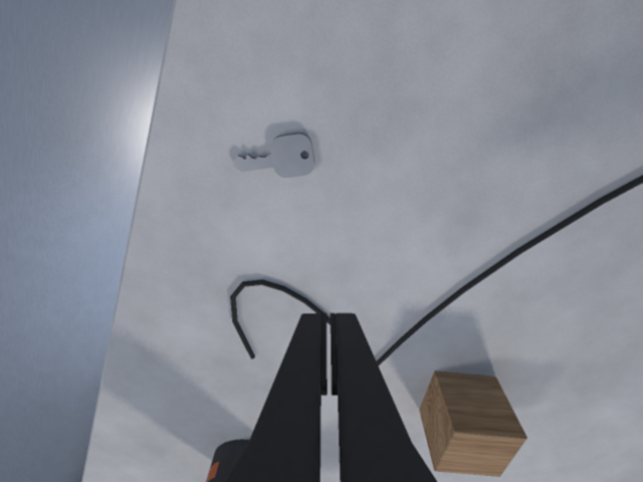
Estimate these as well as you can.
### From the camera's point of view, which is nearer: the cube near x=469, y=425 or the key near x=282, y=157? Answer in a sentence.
When the cube near x=469, y=425 and the key near x=282, y=157 are compared by distance to the camera, the closer is the key.

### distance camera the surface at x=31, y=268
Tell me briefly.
The depth at the surface at x=31, y=268 is 1032 mm.

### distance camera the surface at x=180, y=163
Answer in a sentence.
In this image, the depth of the surface at x=180, y=163 is roughly 164 mm.

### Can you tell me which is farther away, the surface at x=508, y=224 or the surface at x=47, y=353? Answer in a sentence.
Between the surface at x=47, y=353 and the surface at x=508, y=224, the one that lies farther from the camera is the surface at x=47, y=353.

